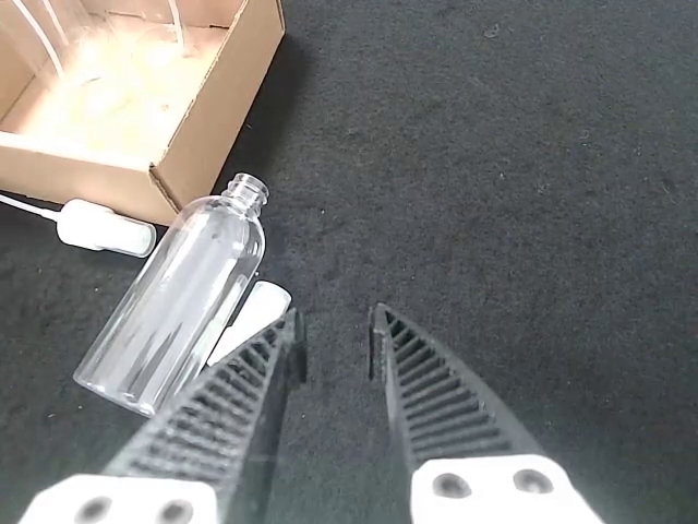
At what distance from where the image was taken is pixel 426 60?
0.268 metres

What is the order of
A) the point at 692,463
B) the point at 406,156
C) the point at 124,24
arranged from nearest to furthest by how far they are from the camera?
1. the point at 692,463
2. the point at 406,156
3. the point at 124,24

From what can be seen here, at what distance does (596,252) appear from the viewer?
211mm

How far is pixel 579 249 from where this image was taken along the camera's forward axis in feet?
0.696

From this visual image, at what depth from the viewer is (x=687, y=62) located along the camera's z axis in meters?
0.251

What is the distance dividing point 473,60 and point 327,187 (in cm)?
10.8

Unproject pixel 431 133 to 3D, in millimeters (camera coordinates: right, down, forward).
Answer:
(44, -61, 247)

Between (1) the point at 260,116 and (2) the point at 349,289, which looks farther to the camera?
(1) the point at 260,116

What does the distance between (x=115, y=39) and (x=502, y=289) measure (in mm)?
251

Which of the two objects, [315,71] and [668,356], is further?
[315,71]

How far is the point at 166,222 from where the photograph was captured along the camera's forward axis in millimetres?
226

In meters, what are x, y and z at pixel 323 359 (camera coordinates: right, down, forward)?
(-0.008, 0.042, 0.202)

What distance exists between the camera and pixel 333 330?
0.208 meters

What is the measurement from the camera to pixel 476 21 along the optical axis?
0.909ft

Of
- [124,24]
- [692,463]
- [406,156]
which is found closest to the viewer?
[692,463]

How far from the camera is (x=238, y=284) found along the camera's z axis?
0.204 m

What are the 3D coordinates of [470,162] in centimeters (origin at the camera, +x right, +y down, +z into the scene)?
(6.1, -4.5, 23.7)

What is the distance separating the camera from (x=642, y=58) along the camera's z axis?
0.834 ft

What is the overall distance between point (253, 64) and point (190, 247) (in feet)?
0.338

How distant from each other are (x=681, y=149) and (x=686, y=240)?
49mm

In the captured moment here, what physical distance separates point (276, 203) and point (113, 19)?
0.158m

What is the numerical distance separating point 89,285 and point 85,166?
5.9 centimetres

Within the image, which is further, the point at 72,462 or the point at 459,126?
the point at 459,126
